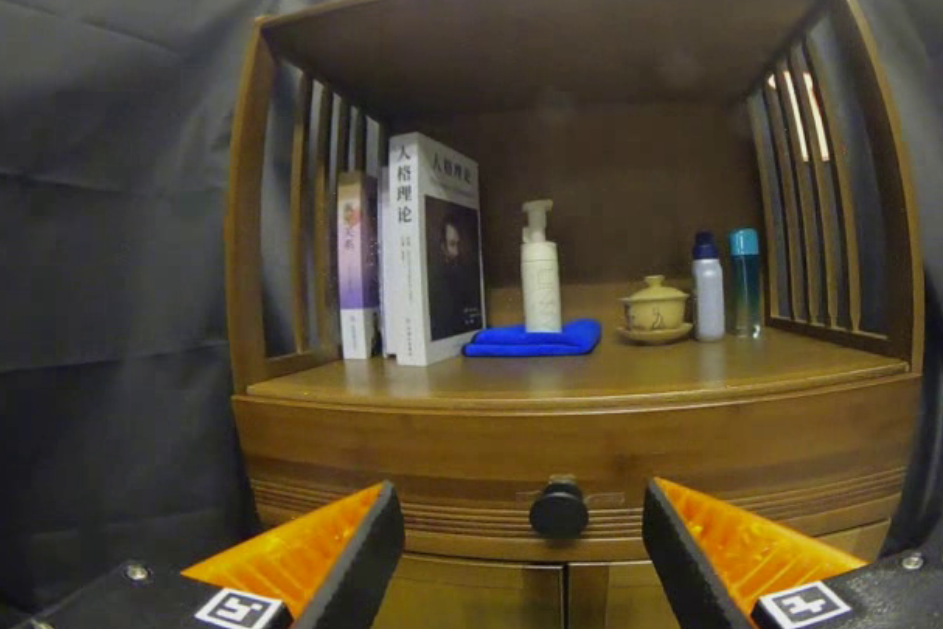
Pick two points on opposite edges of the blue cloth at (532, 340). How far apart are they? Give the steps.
Real size ≈ 15.2 cm
Edges: (464, 347), (601, 334)
Size in pixels = sqrt((601 - 464)^2 + (347 - 334)^2) = 138 px
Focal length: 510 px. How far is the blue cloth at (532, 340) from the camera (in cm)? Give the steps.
Depth = focal length * real size / size in pixels = 510 * 15.2 / 138 = 56.2 cm
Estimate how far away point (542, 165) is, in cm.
72.1
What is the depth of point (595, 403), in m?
0.34
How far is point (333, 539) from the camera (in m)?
0.11
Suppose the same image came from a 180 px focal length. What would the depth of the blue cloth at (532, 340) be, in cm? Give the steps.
Depth = focal length * real size / size in pixels = 180 * 15.2 / 138 = 19.8 cm
